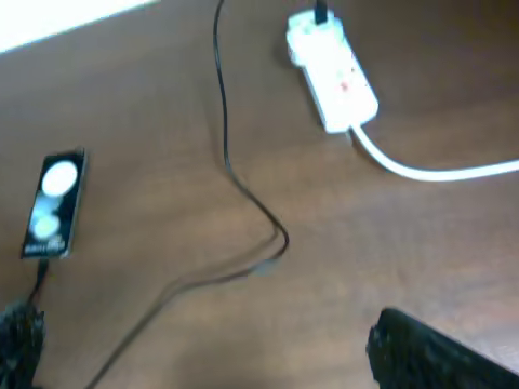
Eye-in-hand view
Tell me the sideways distance I'd have to cover to line up with the phone seen at (48, 239). Report lengths in centimeters.
Answer:
left: 21.4
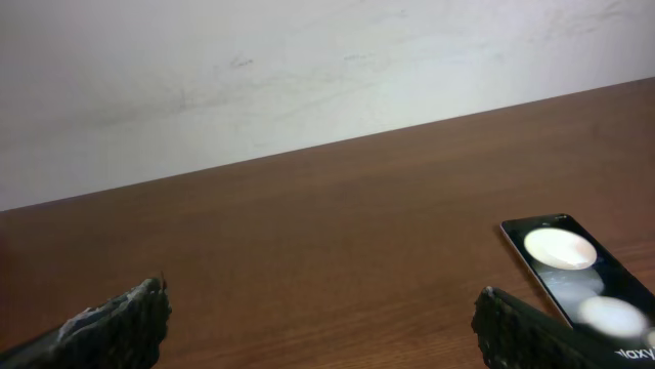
Tell me the sideways distance I'd have to cover to line up with the phone. Report lengths in centimeters.
Answer:
right: 21.7
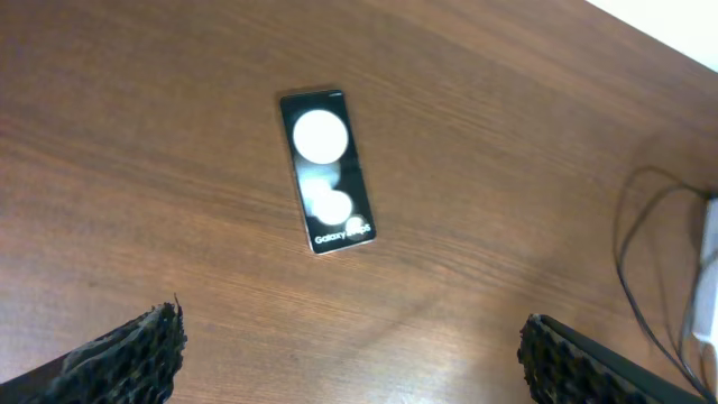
Tell me the sideways distance I'd have to cover to line up with the phone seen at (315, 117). Report lengths in centimeters.
Answer:
left: 4.7
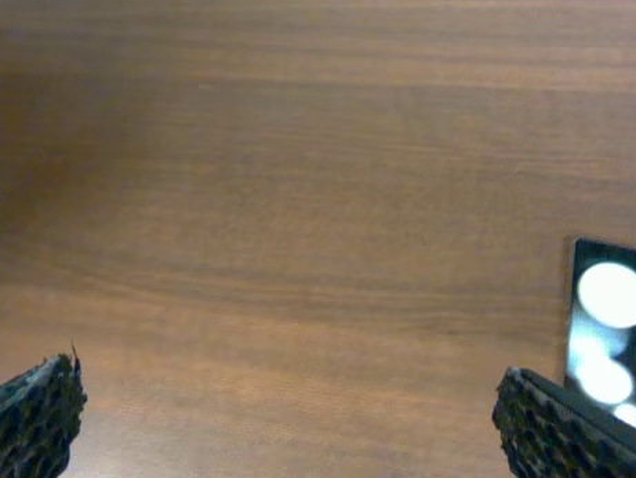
Tell me the sideways distance I'd have to cover to line up with the phone. Report lengths in centimeters.
Answer:
right: 26.1
